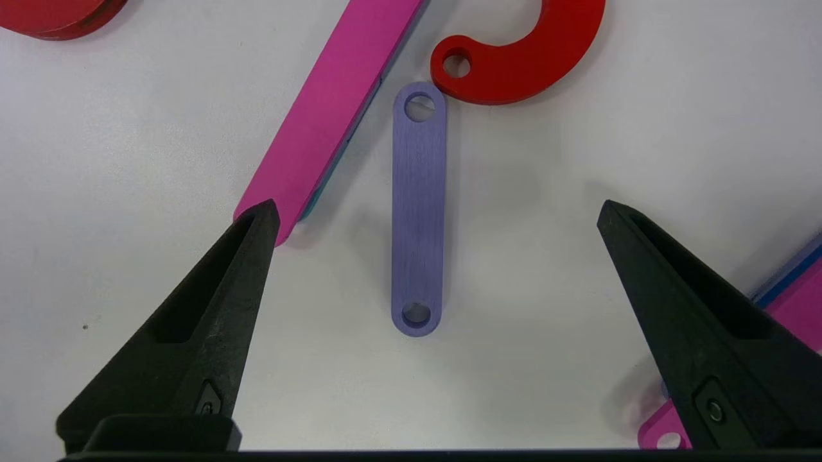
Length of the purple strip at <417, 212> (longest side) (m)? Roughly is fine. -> roughly 0.09 m
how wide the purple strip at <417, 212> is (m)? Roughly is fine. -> roughly 0.02 m
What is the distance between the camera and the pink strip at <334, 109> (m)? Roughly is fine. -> roughly 0.14 m
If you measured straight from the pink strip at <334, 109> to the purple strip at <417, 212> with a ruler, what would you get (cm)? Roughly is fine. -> roughly 4 cm
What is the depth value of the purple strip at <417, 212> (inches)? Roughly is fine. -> roughly 6 in
